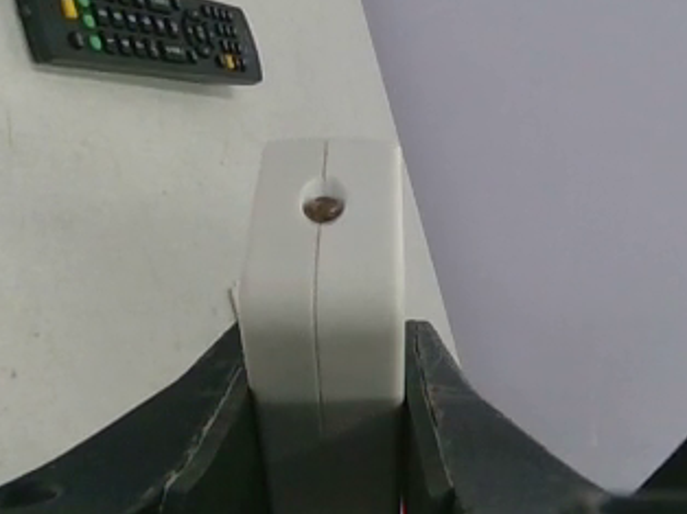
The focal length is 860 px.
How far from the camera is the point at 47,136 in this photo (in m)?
0.356

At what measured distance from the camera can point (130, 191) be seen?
0.401m

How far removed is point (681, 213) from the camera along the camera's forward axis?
785 mm

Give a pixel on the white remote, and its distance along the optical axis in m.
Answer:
(322,248), 0.097 m

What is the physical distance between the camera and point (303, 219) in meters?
0.100

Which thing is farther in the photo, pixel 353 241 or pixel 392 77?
pixel 392 77

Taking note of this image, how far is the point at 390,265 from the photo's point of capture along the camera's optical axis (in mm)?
97

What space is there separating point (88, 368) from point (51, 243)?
0.051m

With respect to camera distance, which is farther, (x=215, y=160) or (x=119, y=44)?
(x=215, y=160)

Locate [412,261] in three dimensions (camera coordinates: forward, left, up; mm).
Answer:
(789, -63, -4)

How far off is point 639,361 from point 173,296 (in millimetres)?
534

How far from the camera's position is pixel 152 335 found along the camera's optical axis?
0.388m

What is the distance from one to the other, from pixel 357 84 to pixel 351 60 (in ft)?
0.074

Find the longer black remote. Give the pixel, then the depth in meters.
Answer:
[134,20], 0.407 meters

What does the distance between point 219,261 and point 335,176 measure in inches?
14.30

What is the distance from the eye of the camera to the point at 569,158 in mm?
822

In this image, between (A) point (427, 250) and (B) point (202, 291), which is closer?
(B) point (202, 291)

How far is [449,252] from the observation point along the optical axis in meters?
0.867

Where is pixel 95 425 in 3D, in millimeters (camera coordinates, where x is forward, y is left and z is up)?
(337, 96, -65)
